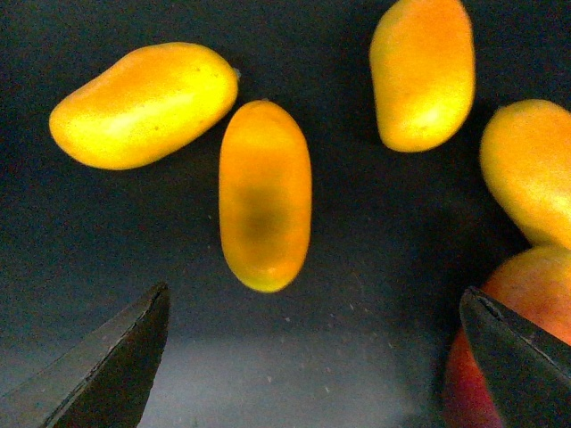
**Suppose something hits the mango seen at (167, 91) on the side opposite the red apple. Does the mango move right or left in the image?**
right

**On a mirror-reversed display of this view, which side of the red apple would the mango show up on, right or left?**
right

**Ranked by vertical place in the image, with rank 1 nearest the top edge, which of the mango or the red apple has the lower-numbered rank?**
the mango

